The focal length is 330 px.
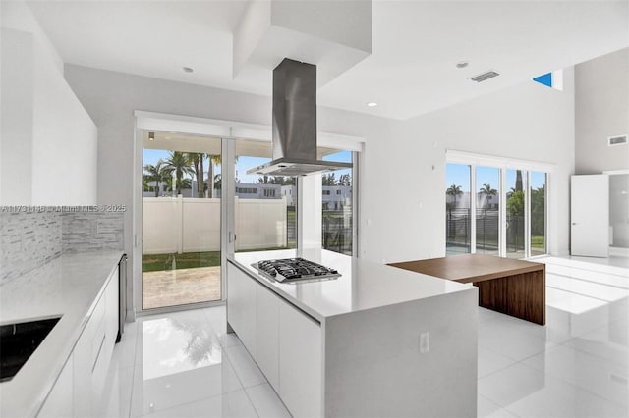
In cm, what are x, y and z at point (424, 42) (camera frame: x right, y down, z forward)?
(99, -151, 294)

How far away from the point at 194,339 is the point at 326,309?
223cm

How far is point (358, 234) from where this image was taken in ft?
17.4

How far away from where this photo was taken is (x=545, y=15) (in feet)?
8.33

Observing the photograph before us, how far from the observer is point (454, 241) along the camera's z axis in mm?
6668

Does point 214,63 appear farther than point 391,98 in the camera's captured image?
No

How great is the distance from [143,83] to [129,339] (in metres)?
2.83

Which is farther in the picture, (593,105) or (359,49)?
(593,105)

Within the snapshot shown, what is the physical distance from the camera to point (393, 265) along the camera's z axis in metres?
3.26

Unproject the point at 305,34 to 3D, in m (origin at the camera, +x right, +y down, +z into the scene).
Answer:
(-0.06, -1.15, 2.15)

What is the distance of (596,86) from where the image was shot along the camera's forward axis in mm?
8484

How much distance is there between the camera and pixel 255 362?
263 centimetres

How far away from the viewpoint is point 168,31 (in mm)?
2846

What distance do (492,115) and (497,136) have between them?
49cm

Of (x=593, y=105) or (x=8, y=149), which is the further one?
(x=593, y=105)

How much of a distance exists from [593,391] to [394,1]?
10.2ft

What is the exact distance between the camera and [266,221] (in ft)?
15.2

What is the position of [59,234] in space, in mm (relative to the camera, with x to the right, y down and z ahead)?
(-2618, 257, 3338)

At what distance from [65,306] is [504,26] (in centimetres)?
362

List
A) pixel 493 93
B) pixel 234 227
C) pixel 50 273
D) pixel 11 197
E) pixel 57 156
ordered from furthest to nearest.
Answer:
1. pixel 493 93
2. pixel 234 227
3. pixel 50 273
4. pixel 57 156
5. pixel 11 197

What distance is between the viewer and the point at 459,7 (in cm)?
244

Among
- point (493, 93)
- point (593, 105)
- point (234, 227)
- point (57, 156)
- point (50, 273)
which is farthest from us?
point (593, 105)

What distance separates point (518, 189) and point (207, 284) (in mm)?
7470
